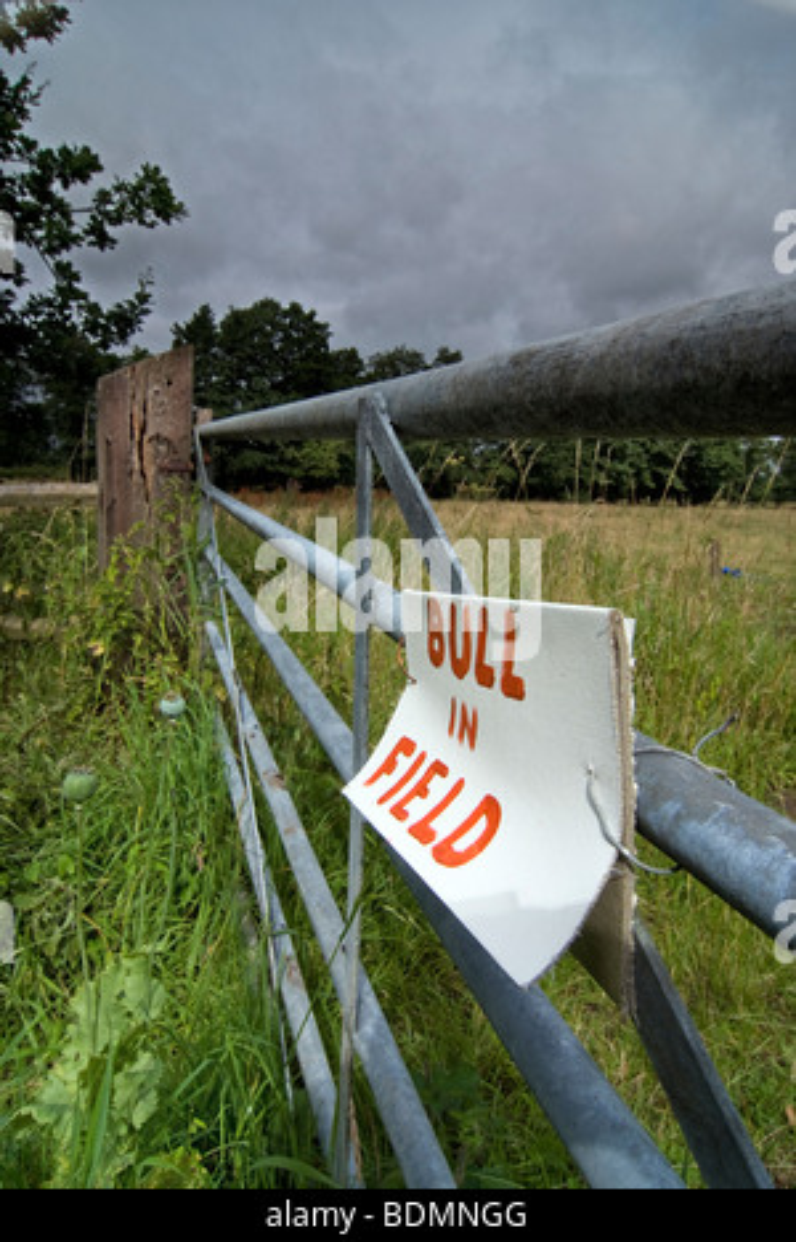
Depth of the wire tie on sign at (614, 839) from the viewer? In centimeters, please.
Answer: Roughly 59.7 cm.
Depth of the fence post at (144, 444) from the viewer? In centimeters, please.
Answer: Roughly 296.3 cm.
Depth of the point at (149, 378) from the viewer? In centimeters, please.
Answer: Roughly 292.2 cm.
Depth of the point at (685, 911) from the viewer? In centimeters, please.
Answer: Roughly 211.7 cm.
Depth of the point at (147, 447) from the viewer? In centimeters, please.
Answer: Roughly 295.6 cm.
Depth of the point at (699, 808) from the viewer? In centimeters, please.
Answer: Roughly 61.4 cm.
